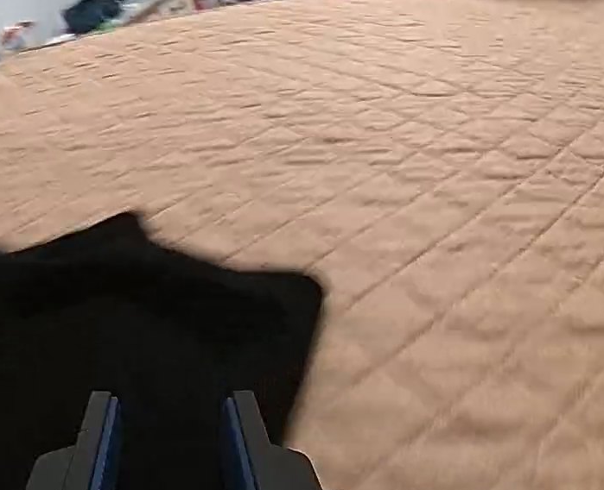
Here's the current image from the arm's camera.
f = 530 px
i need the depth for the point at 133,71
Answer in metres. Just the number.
0.501
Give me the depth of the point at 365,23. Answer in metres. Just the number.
0.503
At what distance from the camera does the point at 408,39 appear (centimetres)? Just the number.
45.4
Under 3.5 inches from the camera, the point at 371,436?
no
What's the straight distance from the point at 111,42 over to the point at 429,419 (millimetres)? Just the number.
624
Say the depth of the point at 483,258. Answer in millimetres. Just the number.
219
